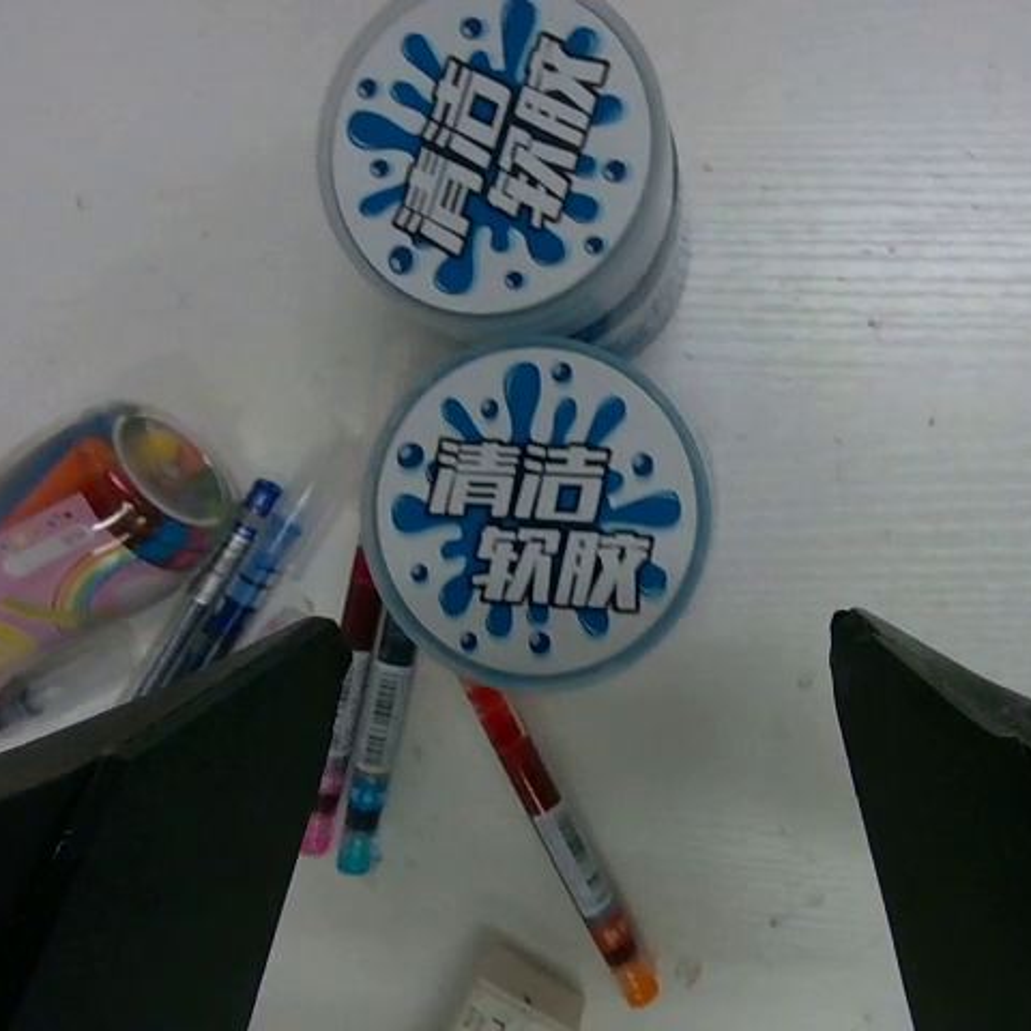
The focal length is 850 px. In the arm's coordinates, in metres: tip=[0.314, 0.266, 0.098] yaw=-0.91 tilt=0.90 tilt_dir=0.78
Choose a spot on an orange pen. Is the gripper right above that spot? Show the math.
Orange pen: pixel (589, 886)
Where the gripper would land: (584, 631)
Offset right in the picture: about -0.012 m
Offset up in the picture: about -0.071 m
Picture right, in the arm's axes = (cos(yaw), sin(yaw)) = (cos(-0.91), sin(-0.91)) = (0.614, -0.790)
Picture up, in the arm's axes = (-sin(yaw), cos(yaw)) = (0.790, 0.614)
Move = offset right * picture right + offset up * picture up = -0.012 * (0.614, -0.790) + (-0.071) * (0.790, 0.614) = (-0.063, -0.034) m
Target = tip + move = (0.314, 0.266) + (-0.063, -0.034) = (0.251, 0.232) m
Distance to move = sqrt((-0.063)^2 + (-0.034)^2) = 0.072 m
Lined up (within 0.02 m)? 0.072 >= 0.02, so no
